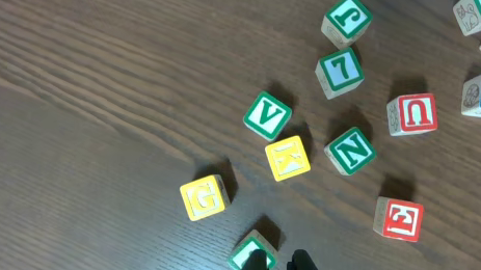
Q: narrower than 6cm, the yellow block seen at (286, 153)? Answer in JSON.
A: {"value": true}
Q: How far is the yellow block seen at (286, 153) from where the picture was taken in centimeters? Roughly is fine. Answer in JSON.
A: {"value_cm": 27}
